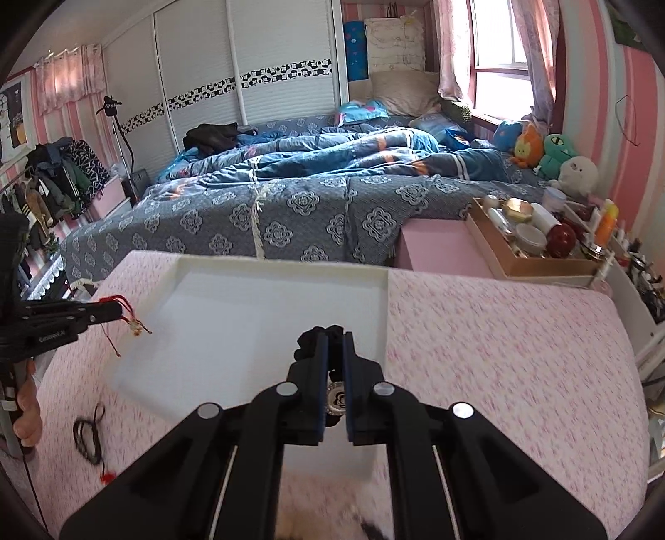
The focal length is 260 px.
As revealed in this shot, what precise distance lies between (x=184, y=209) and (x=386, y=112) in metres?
1.84

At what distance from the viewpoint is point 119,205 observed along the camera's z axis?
2.11 meters

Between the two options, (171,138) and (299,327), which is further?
(171,138)

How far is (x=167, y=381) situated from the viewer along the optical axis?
0.787 feet

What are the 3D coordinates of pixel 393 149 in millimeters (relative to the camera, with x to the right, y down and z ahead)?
(288, -597, 1111)

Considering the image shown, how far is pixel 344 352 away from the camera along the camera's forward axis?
0.11 metres

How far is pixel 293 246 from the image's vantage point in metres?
0.70

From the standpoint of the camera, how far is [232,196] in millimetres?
684

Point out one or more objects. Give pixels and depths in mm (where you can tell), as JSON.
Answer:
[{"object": "round metal charm", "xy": [336, 398], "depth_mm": 110}, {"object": "shallow white tray", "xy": [384, 299], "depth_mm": 312}, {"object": "blue quilt", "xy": [290, 207], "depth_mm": 634}, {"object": "black beaded bracelet", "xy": [315, 334]}, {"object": "black cord necklace", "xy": [89, 435]}]

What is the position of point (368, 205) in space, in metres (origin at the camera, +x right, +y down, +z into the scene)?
(0.086, -0.166, 0.611)

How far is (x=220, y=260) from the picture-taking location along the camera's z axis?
354mm

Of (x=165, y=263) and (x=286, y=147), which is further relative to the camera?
(x=286, y=147)

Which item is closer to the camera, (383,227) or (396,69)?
(383,227)

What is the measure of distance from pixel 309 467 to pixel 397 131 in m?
1.34

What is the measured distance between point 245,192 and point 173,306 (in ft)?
1.52

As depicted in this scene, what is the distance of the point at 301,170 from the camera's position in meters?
1.15

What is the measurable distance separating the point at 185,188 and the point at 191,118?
1.65m

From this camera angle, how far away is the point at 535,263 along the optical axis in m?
0.37
